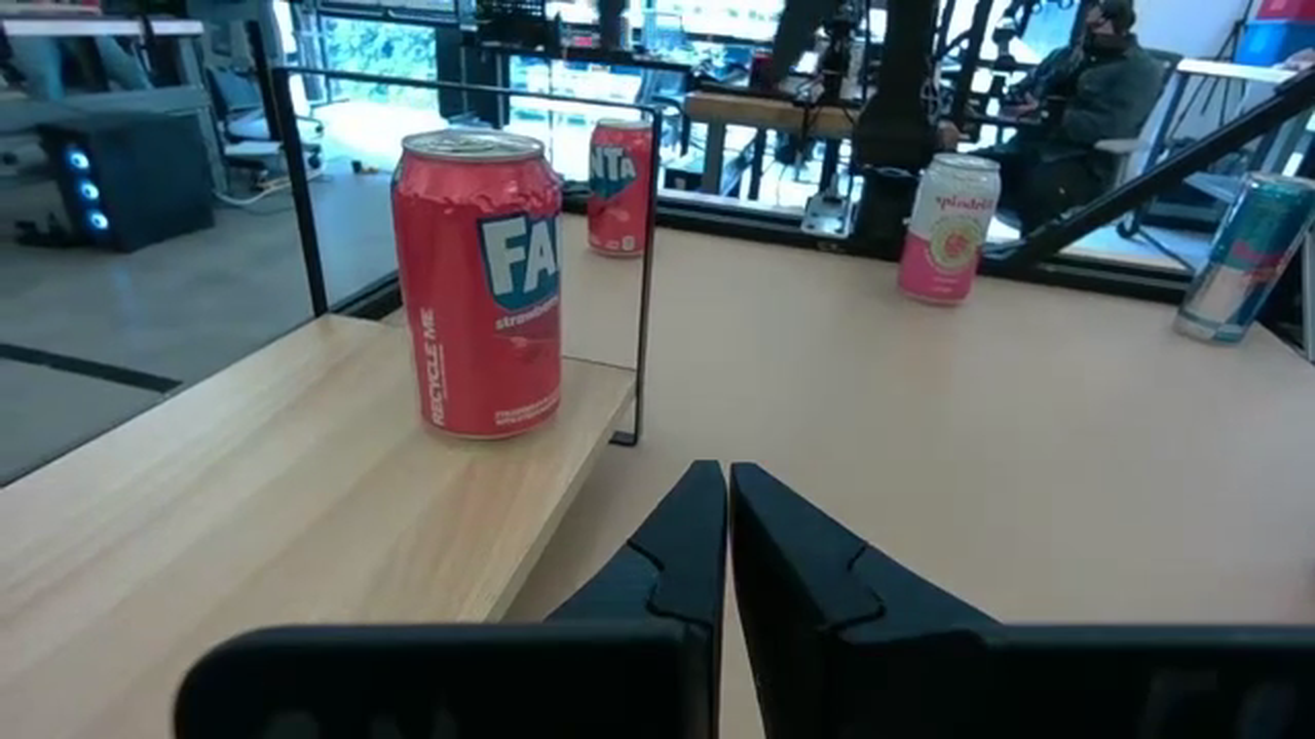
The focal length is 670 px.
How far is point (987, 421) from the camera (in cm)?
44.9
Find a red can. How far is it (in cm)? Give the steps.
Pixel: (479, 282)
Endpoints: (475, 130), (480, 437)
Size in pixels = √((480 - 475)² + (437 - 130)²) = 307 px
Actual size ≈ 12.8 cm
Depth = focal length · actual size / size in pixels = 670 · 12.8 / 307 = 27.9 cm
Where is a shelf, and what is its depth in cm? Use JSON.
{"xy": [245, 493], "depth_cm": 25.0}
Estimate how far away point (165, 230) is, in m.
2.834
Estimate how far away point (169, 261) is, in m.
2.648
